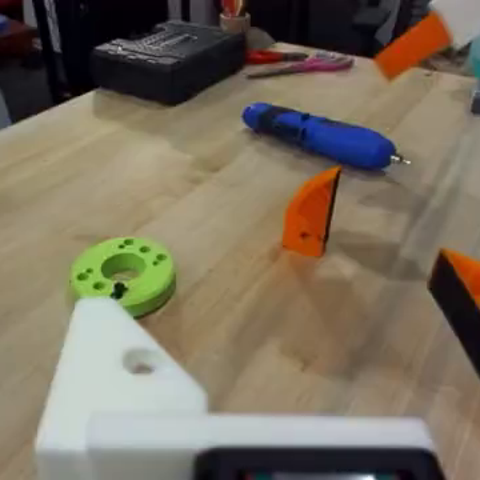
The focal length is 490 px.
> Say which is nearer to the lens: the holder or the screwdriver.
The holder.
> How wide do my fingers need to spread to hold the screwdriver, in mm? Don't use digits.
Forty-four millimetres.
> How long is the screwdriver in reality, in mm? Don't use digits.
Two hundred fourteen millimetres.
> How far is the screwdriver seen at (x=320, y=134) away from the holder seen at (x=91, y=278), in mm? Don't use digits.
Three hundred thirty-eight millimetres.
